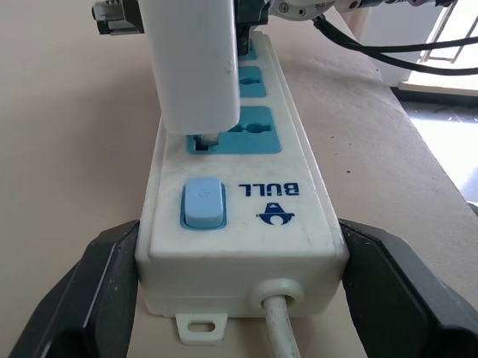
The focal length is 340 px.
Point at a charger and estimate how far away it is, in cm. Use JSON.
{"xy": [190, 59], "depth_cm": 8.4}
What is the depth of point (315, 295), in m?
0.10
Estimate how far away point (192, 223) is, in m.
0.09
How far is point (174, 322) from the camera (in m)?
0.11
